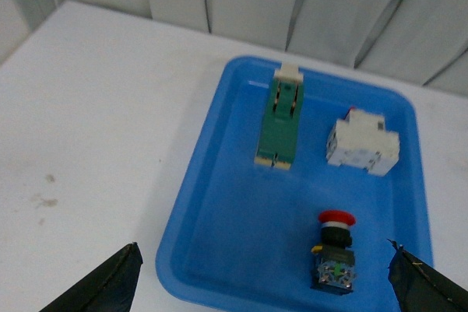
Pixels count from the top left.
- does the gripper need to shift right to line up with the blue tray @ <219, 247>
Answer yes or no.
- No
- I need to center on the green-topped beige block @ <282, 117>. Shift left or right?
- Right
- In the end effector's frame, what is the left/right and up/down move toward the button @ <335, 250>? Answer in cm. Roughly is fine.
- Right by 9 centimeters, then down by 13 centimeters
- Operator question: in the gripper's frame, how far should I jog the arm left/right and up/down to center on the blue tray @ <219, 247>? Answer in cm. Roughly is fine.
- Left by 2 centimeters, then down by 15 centimeters
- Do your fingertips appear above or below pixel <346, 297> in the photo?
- Above
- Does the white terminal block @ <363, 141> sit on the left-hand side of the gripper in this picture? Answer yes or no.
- No
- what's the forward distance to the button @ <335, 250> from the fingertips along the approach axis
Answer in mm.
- 141 millimeters
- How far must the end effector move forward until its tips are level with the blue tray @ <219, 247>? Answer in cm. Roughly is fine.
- 16 centimeters
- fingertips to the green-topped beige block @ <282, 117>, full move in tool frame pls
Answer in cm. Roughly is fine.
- Right by 5 centimeters, then down by 5 centimeters, then forward by 28 centimeters
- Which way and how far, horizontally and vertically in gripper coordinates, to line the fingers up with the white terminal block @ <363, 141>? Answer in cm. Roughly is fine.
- Right by 14 centimeters, then down by 7 centimeters
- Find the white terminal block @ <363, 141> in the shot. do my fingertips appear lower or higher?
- Lower
